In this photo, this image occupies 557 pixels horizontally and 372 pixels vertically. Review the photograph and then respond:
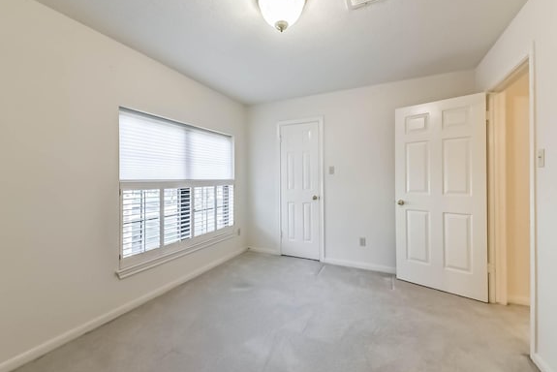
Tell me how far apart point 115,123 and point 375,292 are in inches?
117

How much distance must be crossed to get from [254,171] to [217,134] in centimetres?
88

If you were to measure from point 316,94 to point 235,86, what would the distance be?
115cm

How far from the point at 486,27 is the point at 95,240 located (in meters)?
3.59

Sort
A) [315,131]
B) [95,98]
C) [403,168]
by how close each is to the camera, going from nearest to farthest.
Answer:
[95,98] → [403,168] → [315,131]

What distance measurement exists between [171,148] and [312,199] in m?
2.00

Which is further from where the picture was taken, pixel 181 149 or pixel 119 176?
pixel 181 149

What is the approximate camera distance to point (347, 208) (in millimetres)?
3357

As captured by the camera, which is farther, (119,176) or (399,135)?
(399,135)

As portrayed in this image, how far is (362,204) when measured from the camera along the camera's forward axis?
129 inches

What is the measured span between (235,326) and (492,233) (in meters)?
2.52

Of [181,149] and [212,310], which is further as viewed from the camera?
[181,149]

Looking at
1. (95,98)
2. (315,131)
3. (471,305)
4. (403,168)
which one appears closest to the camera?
(95,98)

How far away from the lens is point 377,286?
272 cm

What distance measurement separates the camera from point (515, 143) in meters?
2.36

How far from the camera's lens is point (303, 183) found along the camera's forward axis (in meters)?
3.62

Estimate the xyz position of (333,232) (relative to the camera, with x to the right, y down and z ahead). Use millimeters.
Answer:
(765, 650, 3437)

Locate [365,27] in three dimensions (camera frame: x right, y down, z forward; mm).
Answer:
(692, -1266, 1919)

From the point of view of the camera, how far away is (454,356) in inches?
65.8

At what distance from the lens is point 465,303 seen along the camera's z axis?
238cm

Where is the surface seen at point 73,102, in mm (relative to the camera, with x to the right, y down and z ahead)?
(-1570, -641, 1782)

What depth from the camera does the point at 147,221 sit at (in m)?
2.36

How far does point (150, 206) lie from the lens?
2.39 m
